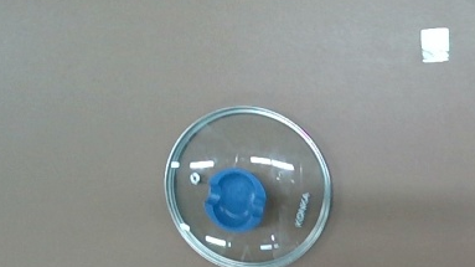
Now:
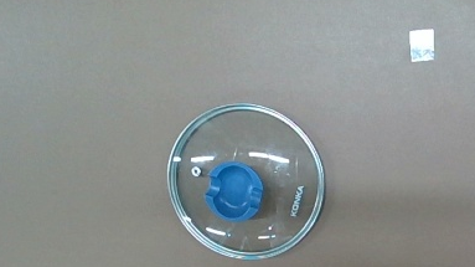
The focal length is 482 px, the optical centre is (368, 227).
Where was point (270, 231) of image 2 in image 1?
[273, 241]
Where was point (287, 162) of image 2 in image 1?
[291, 168]
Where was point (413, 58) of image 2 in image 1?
[425, 59]
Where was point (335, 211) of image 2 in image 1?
[342, 220]
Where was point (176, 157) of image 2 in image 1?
[174, 162]
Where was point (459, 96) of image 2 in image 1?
[474, 98]
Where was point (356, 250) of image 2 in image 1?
[364, 261]
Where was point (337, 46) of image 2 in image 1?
[345, 45]
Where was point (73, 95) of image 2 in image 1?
[66, 97]
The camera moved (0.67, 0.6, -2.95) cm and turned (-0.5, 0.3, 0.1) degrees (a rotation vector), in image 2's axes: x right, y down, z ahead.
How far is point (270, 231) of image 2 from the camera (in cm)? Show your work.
Same point in image 1: (273, 241)
Lens distortion: small
Corrected for the turn = (273, 241) rotated by (0.5, -0.3, -0.1) degrees = (270, 237)
Shift in y = 237 − 231 = 6 px, too small to triangulate
Estimated depth ≈ 54.1 cm
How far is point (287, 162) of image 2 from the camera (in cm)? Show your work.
Same point in image 1: (291, 168)
Lens distortion: small
Corrected for the turn = (291, 168) rotated by (0.5, -0.3, -0.1) degrees = (288, 164)
Shift in y = 164 − 162 = 2 px, too small to triangulate
Estimated depth ≈ 52.2 cm
